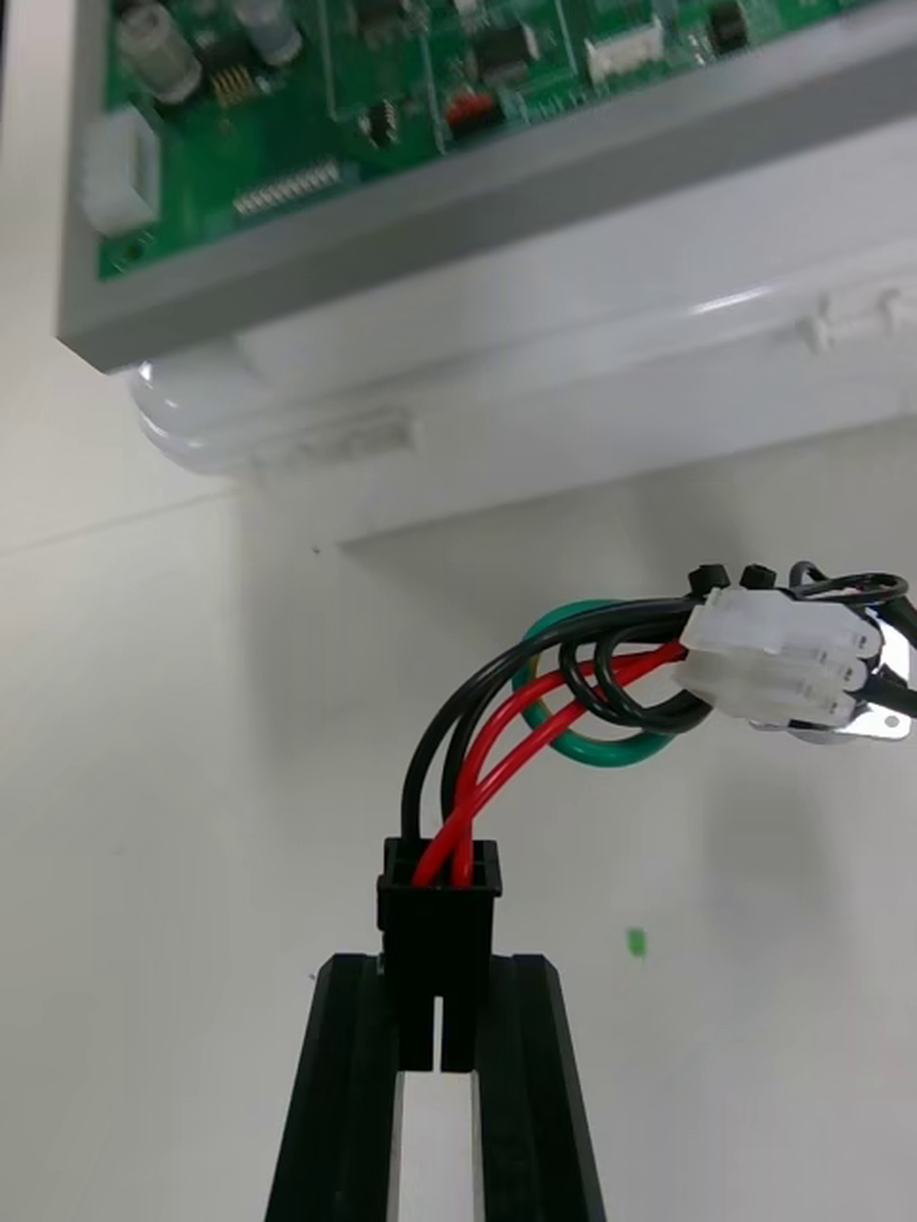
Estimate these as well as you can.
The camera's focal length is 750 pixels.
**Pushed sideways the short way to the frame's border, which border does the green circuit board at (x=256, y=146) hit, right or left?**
Left

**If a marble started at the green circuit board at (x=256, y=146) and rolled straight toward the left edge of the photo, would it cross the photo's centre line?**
No

